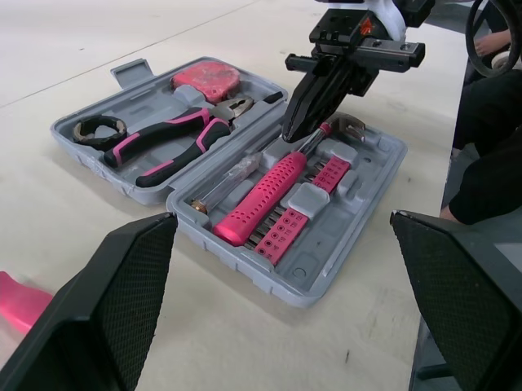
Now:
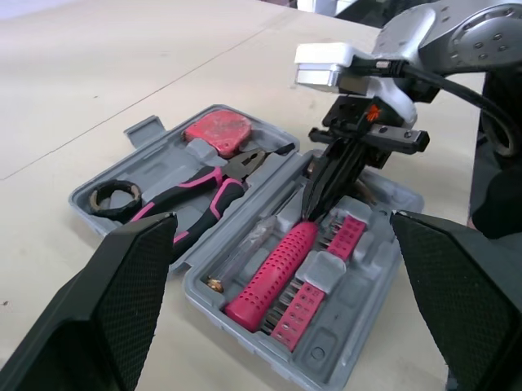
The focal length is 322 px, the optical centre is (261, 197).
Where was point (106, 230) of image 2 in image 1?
[90, 155]
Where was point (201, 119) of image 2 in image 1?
[189, 68]
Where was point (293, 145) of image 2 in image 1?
[280, 94]
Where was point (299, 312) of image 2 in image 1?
[282, 232]
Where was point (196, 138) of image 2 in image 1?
[184, 84]
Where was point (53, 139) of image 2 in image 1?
[36, 82]
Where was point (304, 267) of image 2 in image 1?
[288, 196]
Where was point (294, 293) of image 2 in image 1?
[277, 218]
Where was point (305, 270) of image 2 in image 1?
[289, 198]
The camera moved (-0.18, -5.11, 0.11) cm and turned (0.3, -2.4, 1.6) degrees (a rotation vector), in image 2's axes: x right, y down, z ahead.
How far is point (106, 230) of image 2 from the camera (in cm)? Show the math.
Same point in image 1: (90, 155)
Lens distortion: small
Corrected for the turn = (90, 155) rotated by (-0.3, 2.4, -1.6) degrees = (106, 162)
Disparity in y = 162 - 230 = -68 px
Pixels from centre = 162 - 197 = -35 px
Depth = (focal length * move down - pixels from centre * move ahead) / disparity = (322 * (-5.11) - (-35) * 0.11) / (-68) = (-1645.42 - (-3.85)) / (-68) = -1641.57 / (-68) = 24.1 cm
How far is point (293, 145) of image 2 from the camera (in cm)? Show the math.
Same point in image 1: (280, 94)
Lens distortion: small
Corrected for the turn = (280, 94) rotated by (-0.3, 2.4, -1.6) degrees = (291, 95)
Disparity in y = 95 - 145 = -50 px
Pixels from centre = 95 - 197 = -102 px
Depth = (focal length * move down - pixels from centre * move ahead) / disparity = (322 * (-5.11) - (-102) * 0.11) / (-50) = (-1645.42 - (-11.22)) / (-50) = -1634.2 / (-50) = 32.7 cm
